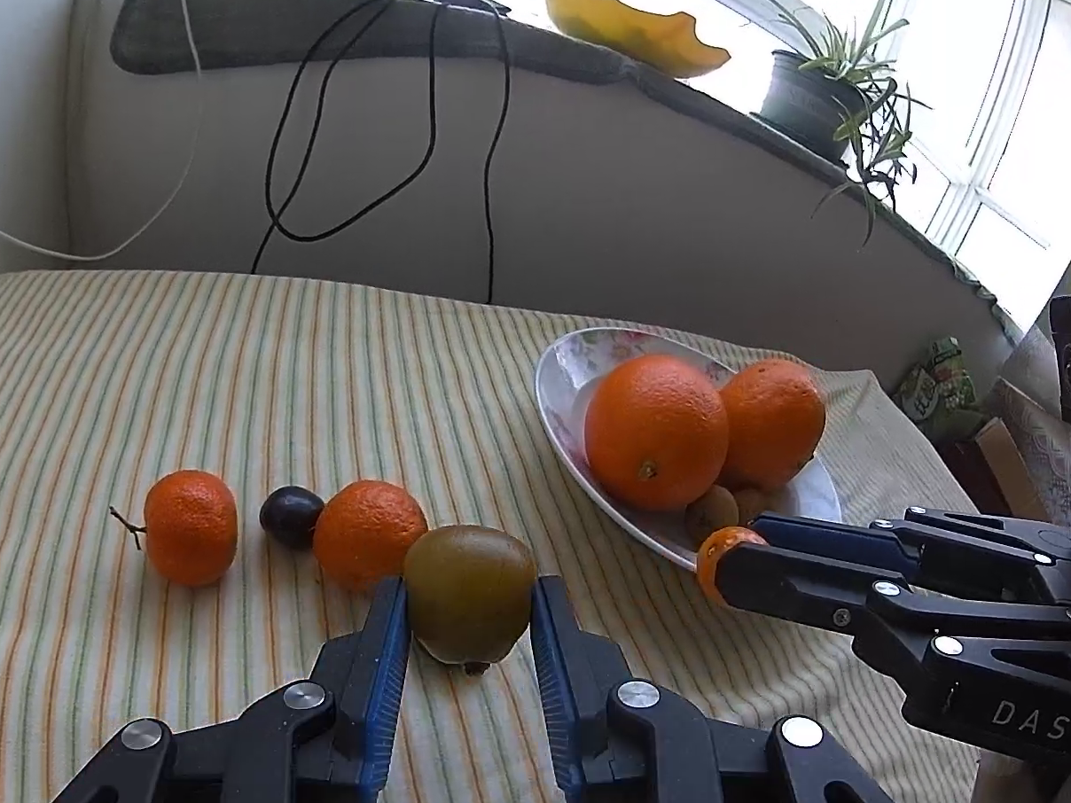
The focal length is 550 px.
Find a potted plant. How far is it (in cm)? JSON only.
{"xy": [833, 97], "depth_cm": 39.2}
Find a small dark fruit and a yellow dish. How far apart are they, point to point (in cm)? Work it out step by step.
Small dark fruit: pixel (292, 508), depth ~ 17.8 cm
Yellow dish: pixel (660, 40), depth ~ 34.9 cm
Difference in the image plane ~ 43.8 cm
Depth difference = 34.9 - 17.8 = 17.1 cm
Straight-line distance = sqrt(difference in the image plane**2 + depth difference**2) = sqrt(43.8**2 + 17.1**2) = 47.0 cm
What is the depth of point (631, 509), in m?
0.215
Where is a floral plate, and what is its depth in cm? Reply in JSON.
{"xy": [577, 360], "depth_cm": 27.8}
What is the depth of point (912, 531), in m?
0.128
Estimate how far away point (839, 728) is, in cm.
17.3
